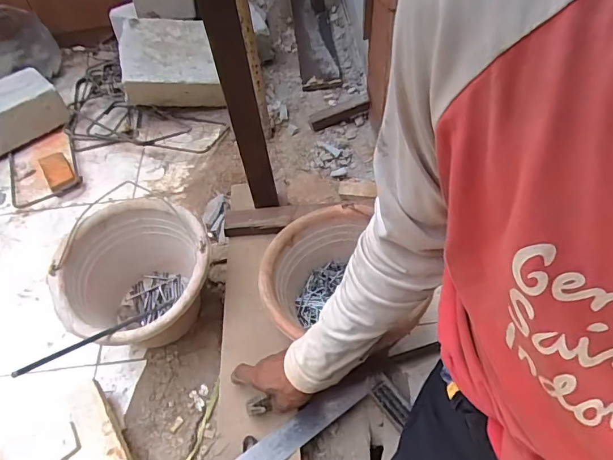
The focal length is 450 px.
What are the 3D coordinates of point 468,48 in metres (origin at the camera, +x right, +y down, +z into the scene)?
(0.072, -0.081, 0.200)

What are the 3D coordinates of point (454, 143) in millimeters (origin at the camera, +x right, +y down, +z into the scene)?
(76, -44, 229)

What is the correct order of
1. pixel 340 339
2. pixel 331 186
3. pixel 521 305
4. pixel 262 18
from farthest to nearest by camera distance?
pixel 262 18 → pixel 331 186 → pixel 340 339 → pixel 521 305

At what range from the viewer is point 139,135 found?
42.32 inches

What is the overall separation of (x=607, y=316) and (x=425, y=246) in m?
0.20

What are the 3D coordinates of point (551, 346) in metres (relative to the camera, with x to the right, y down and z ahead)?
(0.130, 0.062, 0.238)

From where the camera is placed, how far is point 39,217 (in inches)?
39.96

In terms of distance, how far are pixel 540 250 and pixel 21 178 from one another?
1195mm

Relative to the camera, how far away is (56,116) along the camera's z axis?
1.16 metres

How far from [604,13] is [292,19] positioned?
1533 mm

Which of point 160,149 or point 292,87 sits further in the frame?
point 292,87

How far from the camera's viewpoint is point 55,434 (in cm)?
66.2

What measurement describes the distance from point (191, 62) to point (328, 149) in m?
0.42

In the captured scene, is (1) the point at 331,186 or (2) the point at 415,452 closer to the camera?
(2) the point at 415,452

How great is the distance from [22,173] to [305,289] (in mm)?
807

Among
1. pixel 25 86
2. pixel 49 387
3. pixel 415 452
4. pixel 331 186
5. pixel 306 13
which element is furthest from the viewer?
pixel 306 13

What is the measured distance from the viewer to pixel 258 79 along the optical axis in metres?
1.02

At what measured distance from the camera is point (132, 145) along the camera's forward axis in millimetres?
1116

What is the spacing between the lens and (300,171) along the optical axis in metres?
1.05

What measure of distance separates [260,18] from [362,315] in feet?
3.74

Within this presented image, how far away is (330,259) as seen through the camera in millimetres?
784

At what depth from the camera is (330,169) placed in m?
1.06

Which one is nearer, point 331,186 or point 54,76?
point 331,186
